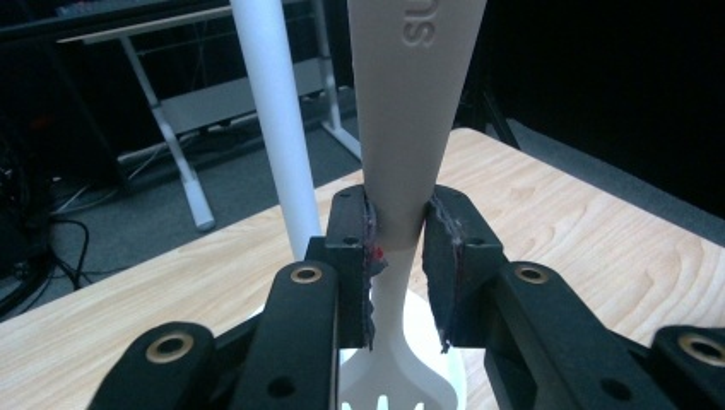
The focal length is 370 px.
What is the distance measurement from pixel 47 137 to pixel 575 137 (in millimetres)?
2037

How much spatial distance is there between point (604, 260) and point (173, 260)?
477mm

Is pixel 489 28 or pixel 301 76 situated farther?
pixel 301 76

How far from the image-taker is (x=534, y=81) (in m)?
1.486

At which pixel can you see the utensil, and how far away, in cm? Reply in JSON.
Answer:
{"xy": [411, 103], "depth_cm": 6.8}

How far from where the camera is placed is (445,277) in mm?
84

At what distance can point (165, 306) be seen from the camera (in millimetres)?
386

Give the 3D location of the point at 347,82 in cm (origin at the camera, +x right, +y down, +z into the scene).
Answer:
(-7.9, -74.7, 226.9)

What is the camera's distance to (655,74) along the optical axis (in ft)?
3.730

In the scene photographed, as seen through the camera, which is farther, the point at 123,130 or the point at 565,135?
the point at 123,130

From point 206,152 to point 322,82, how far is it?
652 millimetres

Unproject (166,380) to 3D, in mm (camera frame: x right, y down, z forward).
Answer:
(-27, 25, 51)

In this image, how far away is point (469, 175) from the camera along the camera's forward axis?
0.518 meters

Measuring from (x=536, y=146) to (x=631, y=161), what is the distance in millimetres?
396

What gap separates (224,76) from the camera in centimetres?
153.3

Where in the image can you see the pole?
(274,128)

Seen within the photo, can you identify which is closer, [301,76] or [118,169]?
[118,169]

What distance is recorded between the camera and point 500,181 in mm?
500

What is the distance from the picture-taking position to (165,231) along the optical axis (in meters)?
1.329
